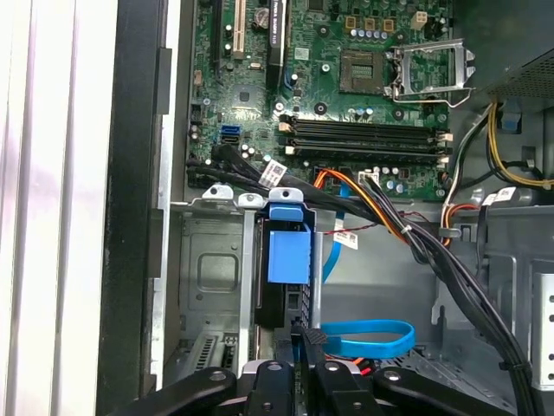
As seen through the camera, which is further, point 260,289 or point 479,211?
point 479,211

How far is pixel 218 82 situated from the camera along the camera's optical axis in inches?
12.23

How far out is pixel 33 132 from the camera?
0.320m

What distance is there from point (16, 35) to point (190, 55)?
0.172 metres

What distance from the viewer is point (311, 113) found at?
31.9cm

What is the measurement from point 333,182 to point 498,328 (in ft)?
0.539

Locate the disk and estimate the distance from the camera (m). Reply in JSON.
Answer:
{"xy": [286, 260], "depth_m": 0.173}

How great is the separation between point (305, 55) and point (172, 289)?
0.242m

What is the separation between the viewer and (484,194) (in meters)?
0.331

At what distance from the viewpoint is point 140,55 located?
0.155m

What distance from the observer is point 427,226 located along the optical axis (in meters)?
0.331

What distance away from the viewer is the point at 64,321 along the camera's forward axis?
31.5 cm

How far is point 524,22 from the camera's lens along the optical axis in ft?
0.815

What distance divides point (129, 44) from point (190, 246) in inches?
7.86

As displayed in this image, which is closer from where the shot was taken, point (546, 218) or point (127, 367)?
point (127, 367)

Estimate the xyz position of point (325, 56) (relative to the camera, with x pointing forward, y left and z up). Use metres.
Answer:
(0.322, -0.048, 0.147)

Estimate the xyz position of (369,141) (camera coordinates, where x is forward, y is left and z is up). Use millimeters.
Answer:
(317, -87, 66)

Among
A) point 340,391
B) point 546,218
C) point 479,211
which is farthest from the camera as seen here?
point 479,211
